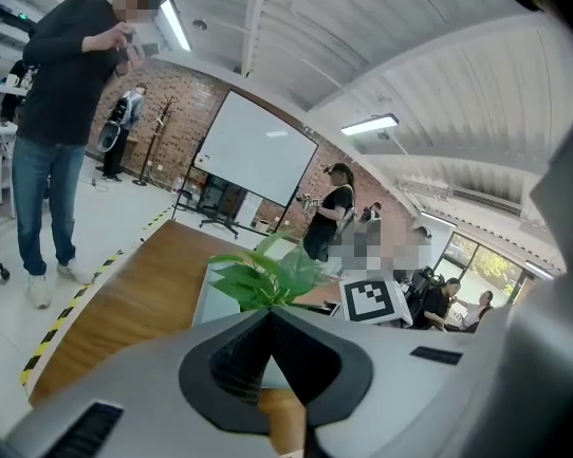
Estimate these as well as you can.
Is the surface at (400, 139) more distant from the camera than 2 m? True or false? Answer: True.
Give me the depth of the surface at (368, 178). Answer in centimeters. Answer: ~419.0 cm.
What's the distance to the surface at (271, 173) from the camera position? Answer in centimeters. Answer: ~188.5 cm.
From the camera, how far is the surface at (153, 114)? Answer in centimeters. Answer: ~218.9 cm.
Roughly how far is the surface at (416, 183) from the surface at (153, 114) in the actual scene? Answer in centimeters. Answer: ~674.1 cm.
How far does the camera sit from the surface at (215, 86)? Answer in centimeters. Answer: ~240.1 cm.
